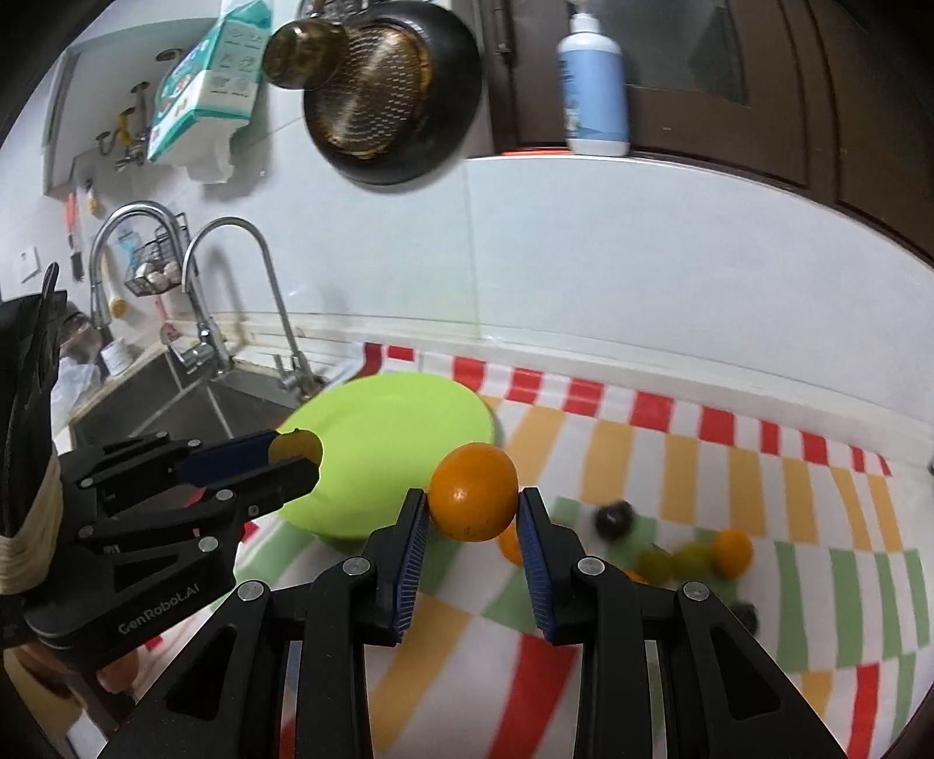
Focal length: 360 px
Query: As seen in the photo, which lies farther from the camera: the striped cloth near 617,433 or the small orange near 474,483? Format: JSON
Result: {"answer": "striped cloth"}
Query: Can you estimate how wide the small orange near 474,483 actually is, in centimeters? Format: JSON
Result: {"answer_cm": 2.9}
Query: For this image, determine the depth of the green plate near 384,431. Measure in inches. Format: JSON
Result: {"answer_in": 13.7}
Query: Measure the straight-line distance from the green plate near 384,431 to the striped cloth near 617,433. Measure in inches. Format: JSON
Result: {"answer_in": 9.0}
